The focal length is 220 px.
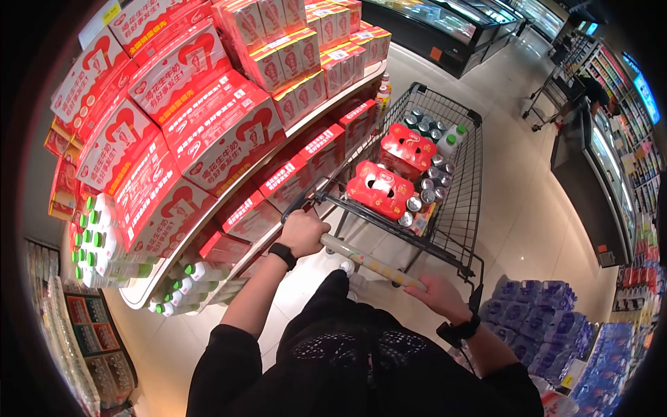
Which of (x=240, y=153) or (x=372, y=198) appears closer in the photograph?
(x=240, y=153)

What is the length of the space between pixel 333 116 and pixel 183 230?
25.62 inches

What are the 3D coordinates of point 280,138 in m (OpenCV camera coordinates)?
(-0.194, -0.232, 0.563)

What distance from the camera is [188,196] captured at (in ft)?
1.381

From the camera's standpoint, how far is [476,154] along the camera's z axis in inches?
29.07

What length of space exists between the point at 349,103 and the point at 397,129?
0.221 m

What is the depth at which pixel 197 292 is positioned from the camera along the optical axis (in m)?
0.730

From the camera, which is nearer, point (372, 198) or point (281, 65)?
point (281, 65)

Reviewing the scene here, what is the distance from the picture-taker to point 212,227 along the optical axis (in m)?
0.642

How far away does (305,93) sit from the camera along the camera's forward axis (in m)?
0.522

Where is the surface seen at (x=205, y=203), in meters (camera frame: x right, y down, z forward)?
(-0.401, -0.044, 0.506)

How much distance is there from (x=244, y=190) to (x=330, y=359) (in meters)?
0.605

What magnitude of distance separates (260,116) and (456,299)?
0.604 metres

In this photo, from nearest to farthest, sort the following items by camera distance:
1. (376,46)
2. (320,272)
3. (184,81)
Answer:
(184,81)
(376,46)
(320,272)

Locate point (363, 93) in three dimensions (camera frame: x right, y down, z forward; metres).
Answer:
(0.064, -0.537, 0.803)

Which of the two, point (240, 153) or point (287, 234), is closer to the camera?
point (287, 234)

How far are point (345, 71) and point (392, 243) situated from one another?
118.2cm

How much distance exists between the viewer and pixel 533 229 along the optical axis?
1793 mm

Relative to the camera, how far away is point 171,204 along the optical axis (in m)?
0.383

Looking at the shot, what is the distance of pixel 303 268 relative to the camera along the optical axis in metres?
1.422

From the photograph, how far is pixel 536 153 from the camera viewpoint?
1.969 meters

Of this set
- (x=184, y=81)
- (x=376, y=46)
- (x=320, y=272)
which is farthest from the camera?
(x=320, y=272)

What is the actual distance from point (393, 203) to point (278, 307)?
3.759 ft
